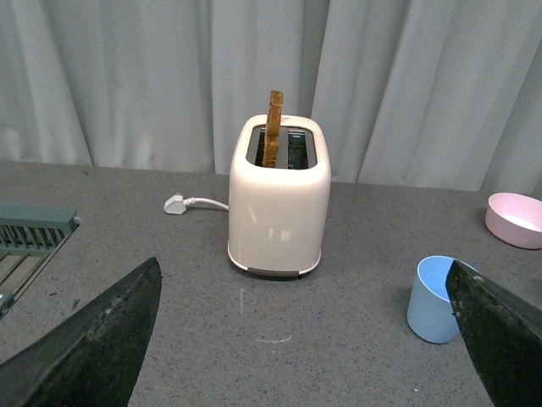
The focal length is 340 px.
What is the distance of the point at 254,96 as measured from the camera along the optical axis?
0.628 meters

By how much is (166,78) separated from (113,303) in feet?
2.044

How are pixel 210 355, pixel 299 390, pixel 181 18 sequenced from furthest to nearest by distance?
pixel 181 18 > pixel 210 355 > pixel 299 390

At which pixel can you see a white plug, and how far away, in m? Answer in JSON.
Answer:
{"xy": [175, 204], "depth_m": 0.583}

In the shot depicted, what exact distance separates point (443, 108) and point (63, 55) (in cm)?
70.7

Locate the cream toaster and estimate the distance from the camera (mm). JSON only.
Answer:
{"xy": [279, 199], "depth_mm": 399}

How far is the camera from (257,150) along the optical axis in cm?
45.3

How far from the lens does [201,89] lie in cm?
63.7

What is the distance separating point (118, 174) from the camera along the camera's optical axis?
27.66 inches

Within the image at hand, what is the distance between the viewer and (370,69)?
0.595 m

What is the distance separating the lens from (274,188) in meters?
0.394

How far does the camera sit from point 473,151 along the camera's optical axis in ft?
2.199

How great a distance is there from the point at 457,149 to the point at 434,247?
0.777 feet

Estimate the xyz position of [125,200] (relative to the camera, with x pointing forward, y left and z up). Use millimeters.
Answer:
(622, 267, 15)

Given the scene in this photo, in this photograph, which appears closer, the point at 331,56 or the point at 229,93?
the point at 331,56

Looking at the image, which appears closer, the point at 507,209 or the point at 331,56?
the point at 331,56

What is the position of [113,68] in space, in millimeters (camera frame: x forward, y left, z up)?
(624, 292, 261)

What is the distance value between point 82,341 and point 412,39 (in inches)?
24.53

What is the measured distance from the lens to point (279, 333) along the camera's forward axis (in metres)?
0.400
